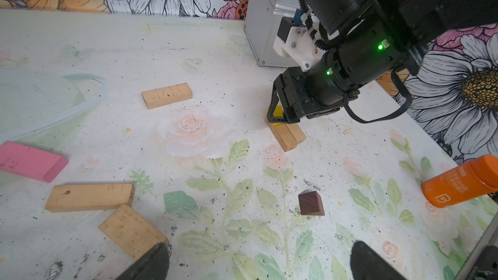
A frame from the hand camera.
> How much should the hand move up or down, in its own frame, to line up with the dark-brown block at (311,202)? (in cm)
You'd move 11 cm down.
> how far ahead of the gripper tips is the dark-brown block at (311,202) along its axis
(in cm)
15 cm from the fingertips.
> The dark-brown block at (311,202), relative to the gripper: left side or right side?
Right, that's it.
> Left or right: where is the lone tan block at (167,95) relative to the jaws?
Left, no doubt.
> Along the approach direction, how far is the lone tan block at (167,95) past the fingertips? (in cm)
I'd say 26 cm.
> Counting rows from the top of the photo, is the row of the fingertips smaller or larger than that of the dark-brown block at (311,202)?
The row number is larger for the fingertips.
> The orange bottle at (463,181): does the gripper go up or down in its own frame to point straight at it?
It's down.
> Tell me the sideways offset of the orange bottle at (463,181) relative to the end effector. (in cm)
About 35 cm to the right.
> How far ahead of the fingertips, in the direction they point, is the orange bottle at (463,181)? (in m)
0.19 m or so.
